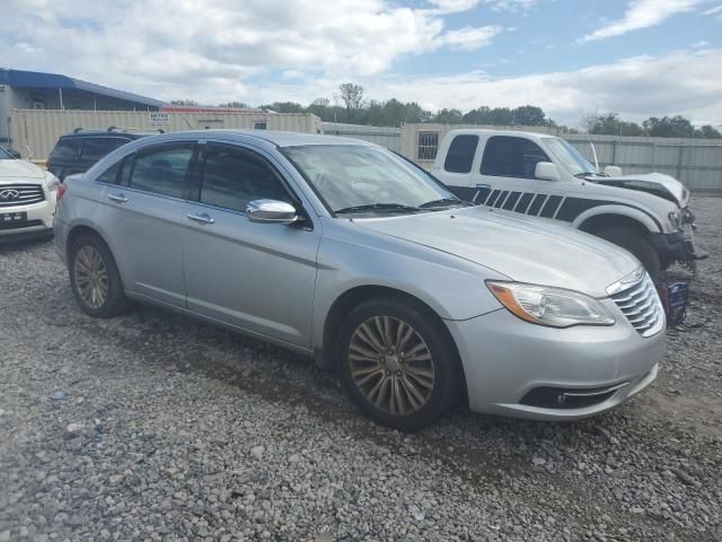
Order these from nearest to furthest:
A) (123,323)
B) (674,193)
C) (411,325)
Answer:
(411,325), (123,323), (674,193)

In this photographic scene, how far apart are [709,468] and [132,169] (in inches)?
178

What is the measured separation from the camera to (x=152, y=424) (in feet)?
10.9

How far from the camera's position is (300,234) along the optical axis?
357 cm

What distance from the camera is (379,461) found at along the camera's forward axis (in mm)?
2998

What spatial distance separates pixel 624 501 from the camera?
272cm

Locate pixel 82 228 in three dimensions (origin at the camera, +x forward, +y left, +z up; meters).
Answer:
(5.05, 2.43, 0.37)

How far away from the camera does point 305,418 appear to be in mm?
3449

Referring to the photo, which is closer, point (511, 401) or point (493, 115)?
point (511, 401)

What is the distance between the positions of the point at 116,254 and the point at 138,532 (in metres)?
2.85

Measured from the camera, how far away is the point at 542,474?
294 centimetres

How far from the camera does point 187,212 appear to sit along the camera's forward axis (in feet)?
13.7

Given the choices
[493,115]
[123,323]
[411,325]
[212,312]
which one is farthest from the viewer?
[493,115]

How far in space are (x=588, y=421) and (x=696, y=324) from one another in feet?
9.04

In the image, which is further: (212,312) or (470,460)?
(212,312)

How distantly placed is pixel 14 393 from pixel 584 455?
136 inches

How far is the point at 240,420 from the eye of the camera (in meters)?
3.39

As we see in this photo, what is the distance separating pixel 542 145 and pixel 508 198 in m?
0.80

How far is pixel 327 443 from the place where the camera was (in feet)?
10.4

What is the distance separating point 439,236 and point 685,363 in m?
2.54

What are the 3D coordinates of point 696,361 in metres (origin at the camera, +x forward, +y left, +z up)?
(4.51, -2.62, -0.71)

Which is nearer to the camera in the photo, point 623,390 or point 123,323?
point 623,390

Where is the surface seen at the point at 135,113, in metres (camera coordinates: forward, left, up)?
(21.84, 8.52, 5.96)
